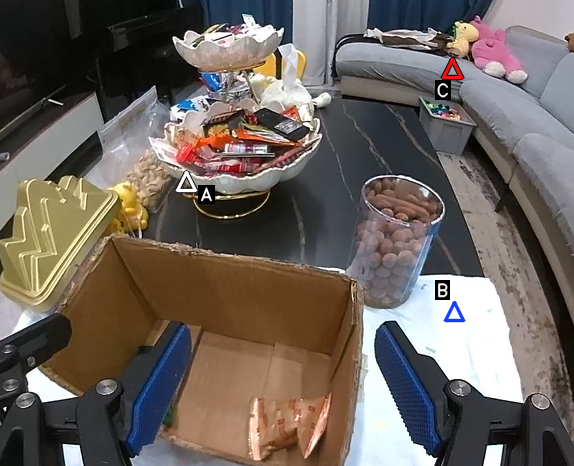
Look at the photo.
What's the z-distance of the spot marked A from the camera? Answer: The depth is 43.5 centimetres.
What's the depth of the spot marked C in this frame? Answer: Roughly 146.0 centimetres.
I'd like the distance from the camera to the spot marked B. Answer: That's 36.5 centimetres.
